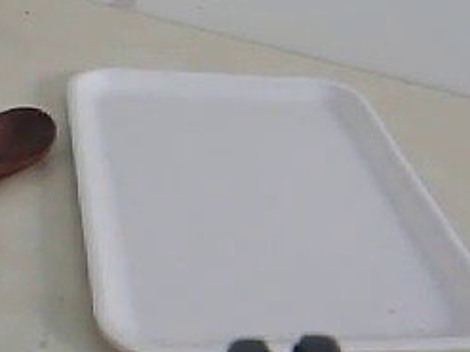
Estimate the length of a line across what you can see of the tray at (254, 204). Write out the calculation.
Actual size ≈ 20.0 cm
Edges: (83, 218), (435, 204)
Apparent size = sqrt((435 - 83)^2 + (218 - 204)^2) = 352 px
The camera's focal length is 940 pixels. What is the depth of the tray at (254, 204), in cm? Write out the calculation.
Distance from the camera = focal length * actual size / apparent size = 940 * 20.0 / 352 = 53.4 cm
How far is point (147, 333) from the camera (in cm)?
40.7
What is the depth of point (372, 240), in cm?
50.5
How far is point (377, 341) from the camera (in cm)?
42.5
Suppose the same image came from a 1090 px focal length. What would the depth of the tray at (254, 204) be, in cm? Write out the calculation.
Distance from the camera = focal length * actual size / apparent size = 1090 * 20.0 / 352 = 61.9 cm
